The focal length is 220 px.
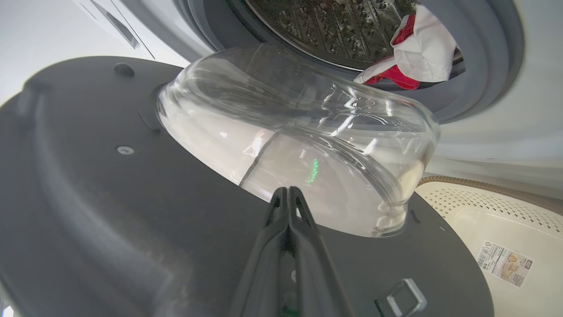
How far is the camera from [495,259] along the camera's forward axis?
399 millimetres

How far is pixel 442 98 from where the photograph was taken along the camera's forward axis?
27.8cm

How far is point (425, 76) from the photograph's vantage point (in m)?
0.289

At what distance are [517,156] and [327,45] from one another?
310 millimetres

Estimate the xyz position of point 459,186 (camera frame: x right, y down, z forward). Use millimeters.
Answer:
(343, 57, 398)

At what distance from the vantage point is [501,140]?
23.9 cm

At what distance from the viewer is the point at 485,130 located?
246 mm

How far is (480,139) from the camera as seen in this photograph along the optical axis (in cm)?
26.4

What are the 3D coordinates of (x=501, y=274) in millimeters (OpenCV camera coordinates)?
(422, 224, 382)

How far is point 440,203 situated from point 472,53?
12.58 inches

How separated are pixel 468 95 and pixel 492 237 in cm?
35.9

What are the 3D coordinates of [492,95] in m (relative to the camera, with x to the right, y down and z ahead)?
(0.224, -0.064, 0.216)

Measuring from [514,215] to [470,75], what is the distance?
33.6 centimetres

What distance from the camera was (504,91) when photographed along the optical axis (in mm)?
200

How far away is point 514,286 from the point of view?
0.359 m

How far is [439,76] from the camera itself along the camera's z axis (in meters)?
0.277

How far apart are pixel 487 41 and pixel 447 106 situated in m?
0.084
